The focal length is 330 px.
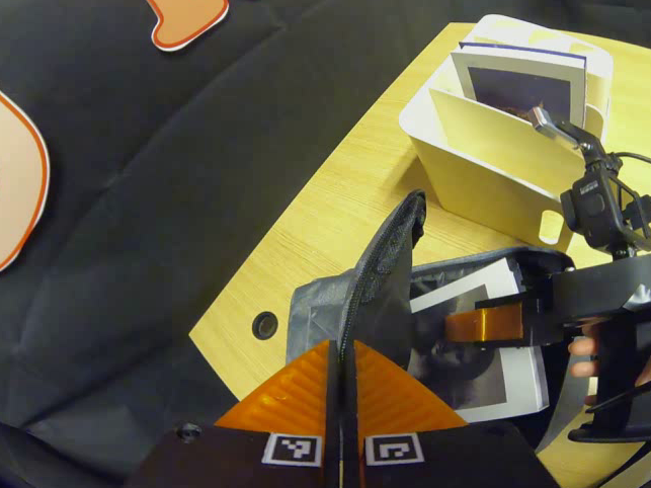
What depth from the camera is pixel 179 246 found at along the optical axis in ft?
1.544

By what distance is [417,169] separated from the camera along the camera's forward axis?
0.541 meters

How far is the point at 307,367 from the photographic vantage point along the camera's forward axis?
12.2 cm

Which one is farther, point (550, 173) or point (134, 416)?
point (134, 416)

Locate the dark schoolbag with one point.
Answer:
(385, 270)

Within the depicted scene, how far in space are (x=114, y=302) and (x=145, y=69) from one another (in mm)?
374

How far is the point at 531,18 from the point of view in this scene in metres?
0.692

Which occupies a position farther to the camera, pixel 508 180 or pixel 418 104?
pixel 418 104

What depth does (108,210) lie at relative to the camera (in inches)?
13.69

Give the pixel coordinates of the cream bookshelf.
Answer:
[486,159]

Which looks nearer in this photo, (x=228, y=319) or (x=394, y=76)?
(x=228, y=319)

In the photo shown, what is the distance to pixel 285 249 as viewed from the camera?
587mm

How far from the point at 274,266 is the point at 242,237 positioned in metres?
0.084

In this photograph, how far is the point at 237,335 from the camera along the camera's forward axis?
1.793ft

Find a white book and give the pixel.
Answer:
[496, 382]

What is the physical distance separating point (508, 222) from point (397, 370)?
35.0cm

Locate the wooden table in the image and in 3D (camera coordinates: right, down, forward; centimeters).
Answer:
(334, 198), at (1.7, -9.4, 59.2)

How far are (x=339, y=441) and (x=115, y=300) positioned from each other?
46.7 cm

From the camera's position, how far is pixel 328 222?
573 millimetres

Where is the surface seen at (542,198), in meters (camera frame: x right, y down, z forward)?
(0.229, -0.049, 0.284)

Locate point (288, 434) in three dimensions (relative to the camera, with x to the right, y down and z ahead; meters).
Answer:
(-0.010, 0.060, 0.075)
